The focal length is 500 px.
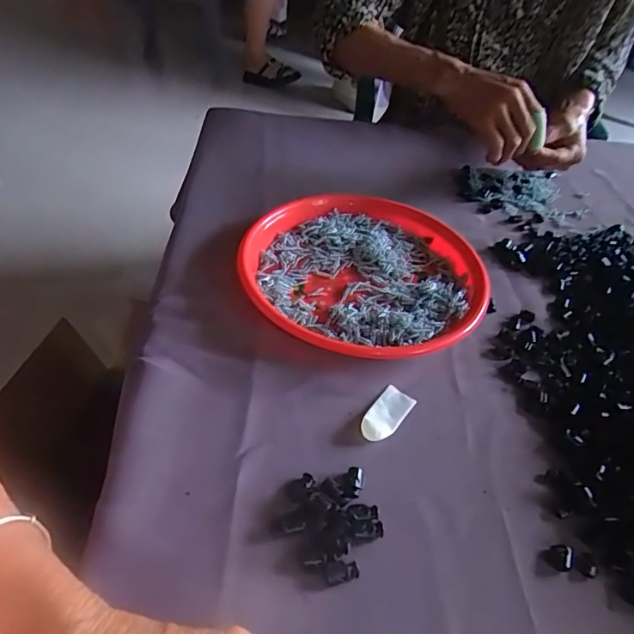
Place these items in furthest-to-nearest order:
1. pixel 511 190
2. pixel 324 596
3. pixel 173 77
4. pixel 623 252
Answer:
pixel 173 77
pixel 511 190
pixel 623 252
pixel 324 596

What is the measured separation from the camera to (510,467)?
37.3 cm

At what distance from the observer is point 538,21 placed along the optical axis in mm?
670

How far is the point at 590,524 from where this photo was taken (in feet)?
1.113

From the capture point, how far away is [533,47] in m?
0.691

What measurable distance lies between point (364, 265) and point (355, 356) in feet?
0.435

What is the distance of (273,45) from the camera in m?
2.589

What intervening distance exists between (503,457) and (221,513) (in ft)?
0.693

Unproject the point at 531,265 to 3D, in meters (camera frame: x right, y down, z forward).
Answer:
(0.230, -0.055, 0.537)

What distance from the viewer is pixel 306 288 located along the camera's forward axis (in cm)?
49.0

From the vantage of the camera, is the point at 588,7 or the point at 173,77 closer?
the point at 588,7

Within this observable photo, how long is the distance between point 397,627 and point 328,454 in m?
0.117

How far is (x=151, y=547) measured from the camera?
31.0cm

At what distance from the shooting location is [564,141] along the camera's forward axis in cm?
61.1

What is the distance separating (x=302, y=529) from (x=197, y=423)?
11.3cm

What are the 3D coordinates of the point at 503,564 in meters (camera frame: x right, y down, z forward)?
(0.121, 0.161, 0.325)

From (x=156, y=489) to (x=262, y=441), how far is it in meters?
0.079

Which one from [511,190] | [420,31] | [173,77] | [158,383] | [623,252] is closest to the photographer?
[158,383]

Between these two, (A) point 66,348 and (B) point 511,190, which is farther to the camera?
(A) point 66,348

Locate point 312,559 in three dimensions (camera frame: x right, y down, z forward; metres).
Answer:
(-0.003, 0.151, 0.311)

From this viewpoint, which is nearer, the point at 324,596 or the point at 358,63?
the point at 324,596

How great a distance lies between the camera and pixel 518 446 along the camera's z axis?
15.24 inches

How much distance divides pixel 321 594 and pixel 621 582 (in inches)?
7.53
